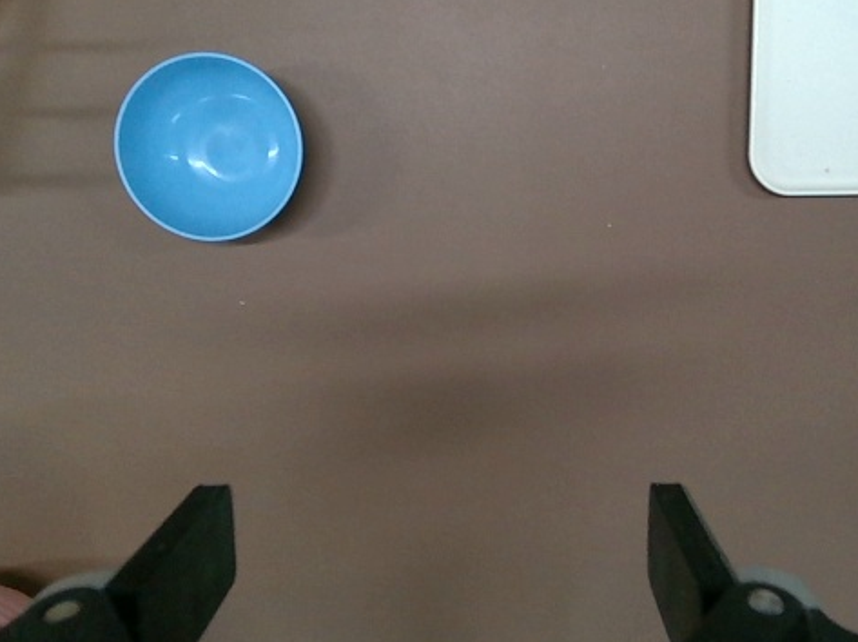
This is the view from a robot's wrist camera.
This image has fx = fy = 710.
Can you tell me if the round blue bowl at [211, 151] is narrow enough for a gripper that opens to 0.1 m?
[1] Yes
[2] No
2
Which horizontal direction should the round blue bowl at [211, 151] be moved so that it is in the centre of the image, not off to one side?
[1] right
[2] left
1
